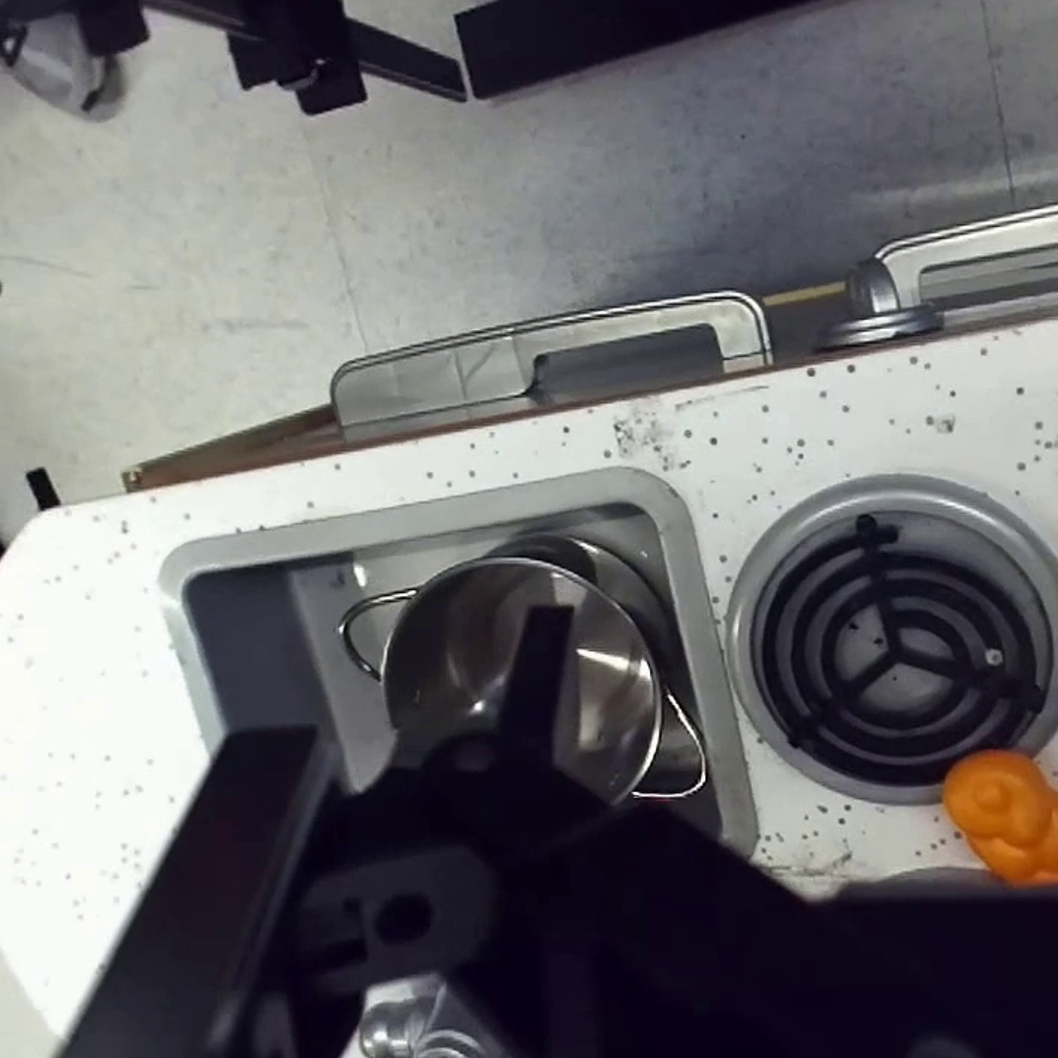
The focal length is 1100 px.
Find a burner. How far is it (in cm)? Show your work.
Pixel: (903, 622)
Edge pixels: (749, 713), (1051, 559)
Span in the image = √((1051 − 749)² + (713 − 559)²) = 339 px
Actual span ≈ 13.4 cm
Depth = focal length × actual span ÷ span in the image = 1100 × 13.4 ÷ 339 = 43.5 cm
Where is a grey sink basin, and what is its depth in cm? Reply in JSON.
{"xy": [265, 589], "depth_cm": 54.4}
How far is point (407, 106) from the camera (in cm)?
102.9
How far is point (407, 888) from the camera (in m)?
0.113
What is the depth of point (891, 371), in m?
0.414
